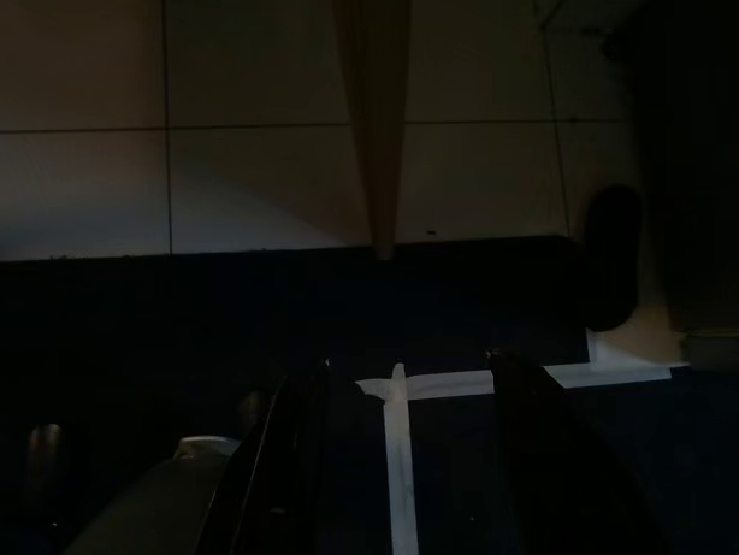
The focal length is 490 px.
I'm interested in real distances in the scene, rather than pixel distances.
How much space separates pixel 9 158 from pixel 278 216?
33.3cm

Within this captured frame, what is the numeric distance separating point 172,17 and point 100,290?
373mm

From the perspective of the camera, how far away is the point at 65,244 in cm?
57.8

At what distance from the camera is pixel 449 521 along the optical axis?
580 mm

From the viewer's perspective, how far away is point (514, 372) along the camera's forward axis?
0.096m

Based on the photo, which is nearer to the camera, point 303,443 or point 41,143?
point 303,443

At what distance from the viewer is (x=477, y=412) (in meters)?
0.602

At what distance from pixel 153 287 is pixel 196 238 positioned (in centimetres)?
7.7

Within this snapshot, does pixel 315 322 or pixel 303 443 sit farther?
pixel 315 322

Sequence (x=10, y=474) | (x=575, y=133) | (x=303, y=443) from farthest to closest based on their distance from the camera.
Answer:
(x=575, y=133)
(x=10, y=474)
(x=303, y=443)

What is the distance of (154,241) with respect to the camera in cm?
59.1

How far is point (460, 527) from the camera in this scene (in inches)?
22.86

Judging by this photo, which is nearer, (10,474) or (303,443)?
(303,443)

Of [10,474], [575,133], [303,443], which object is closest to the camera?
[303,443]

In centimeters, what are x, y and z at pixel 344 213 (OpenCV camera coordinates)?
(-3.1, -8.1, 62.1)

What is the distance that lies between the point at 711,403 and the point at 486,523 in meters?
0.343

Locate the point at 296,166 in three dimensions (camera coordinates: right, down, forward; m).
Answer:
(-0.094, -0.142, 0.625)

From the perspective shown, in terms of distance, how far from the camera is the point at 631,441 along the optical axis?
2.045 ft

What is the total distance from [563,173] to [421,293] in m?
0.262

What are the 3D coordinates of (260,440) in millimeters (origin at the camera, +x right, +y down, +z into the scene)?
(-17, 26, 76)

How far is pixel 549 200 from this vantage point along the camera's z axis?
655 mm

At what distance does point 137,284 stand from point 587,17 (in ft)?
2.269

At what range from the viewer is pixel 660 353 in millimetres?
647
